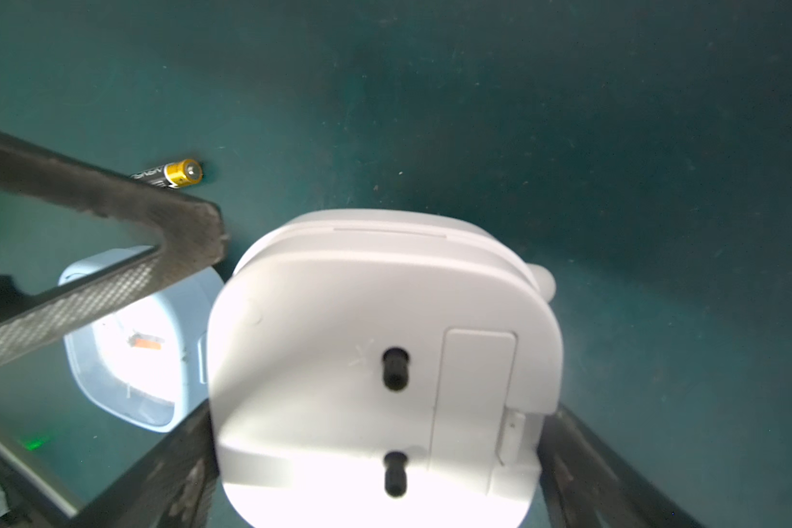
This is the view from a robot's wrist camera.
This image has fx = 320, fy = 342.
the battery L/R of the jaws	left
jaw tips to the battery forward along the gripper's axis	12.1 cm
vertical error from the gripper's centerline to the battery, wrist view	up: 3.2 cm
